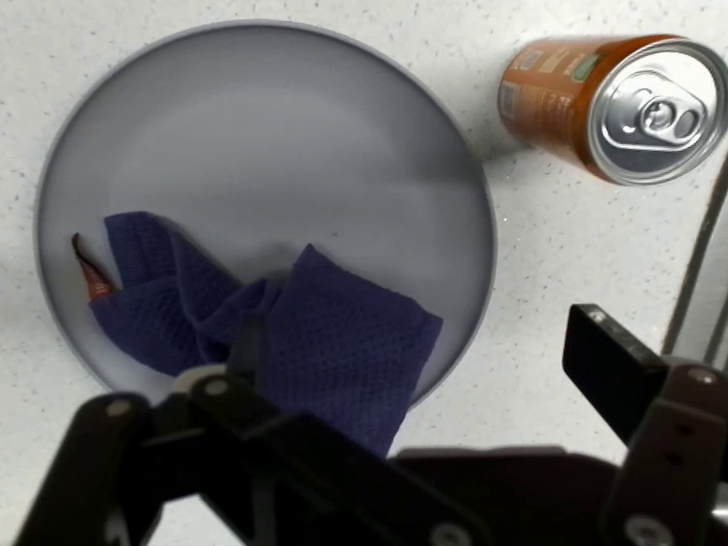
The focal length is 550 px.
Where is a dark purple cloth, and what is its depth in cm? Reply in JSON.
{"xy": [353, 334], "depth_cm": 29.5}
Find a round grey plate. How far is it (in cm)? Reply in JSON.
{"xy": [262, 133], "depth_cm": 30.5}
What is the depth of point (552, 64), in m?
0.24
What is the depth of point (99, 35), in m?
0.29
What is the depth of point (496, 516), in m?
0.08
